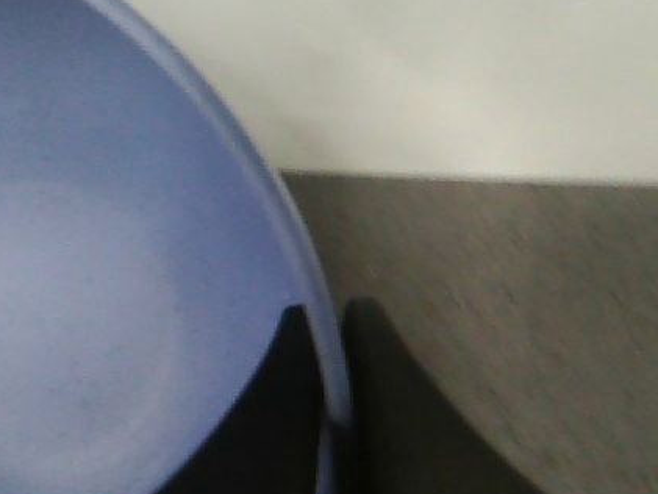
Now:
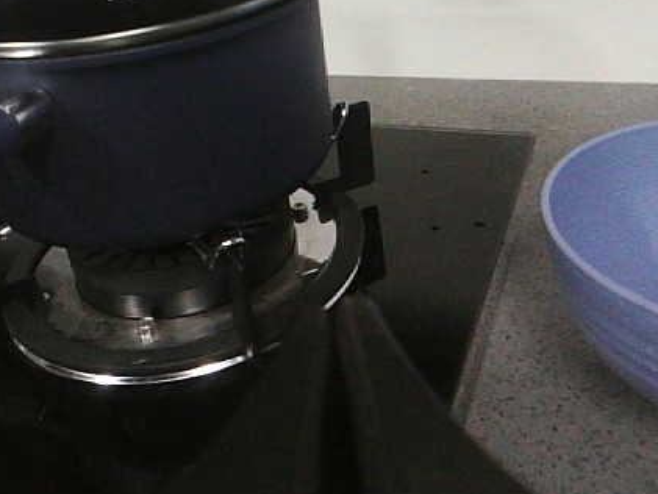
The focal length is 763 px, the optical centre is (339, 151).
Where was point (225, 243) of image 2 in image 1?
out of view
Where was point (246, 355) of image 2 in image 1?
out of view
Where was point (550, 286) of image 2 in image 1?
out of view
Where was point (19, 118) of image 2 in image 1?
out of view
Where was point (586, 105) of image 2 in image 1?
[439, 238]
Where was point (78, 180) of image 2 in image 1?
out of view
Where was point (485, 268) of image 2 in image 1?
out of view
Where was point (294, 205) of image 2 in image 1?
out of view
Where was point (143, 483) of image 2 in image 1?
out of view
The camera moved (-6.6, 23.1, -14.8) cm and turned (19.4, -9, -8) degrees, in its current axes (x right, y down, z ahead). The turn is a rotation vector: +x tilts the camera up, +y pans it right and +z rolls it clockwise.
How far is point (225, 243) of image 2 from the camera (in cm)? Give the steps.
In image 1: out of view, so can't triangulate
Depth ~ 29.0 cm
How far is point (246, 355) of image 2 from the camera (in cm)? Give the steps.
In image 1: out of view, so can't triangulate
Depth ~ 32.1 cm
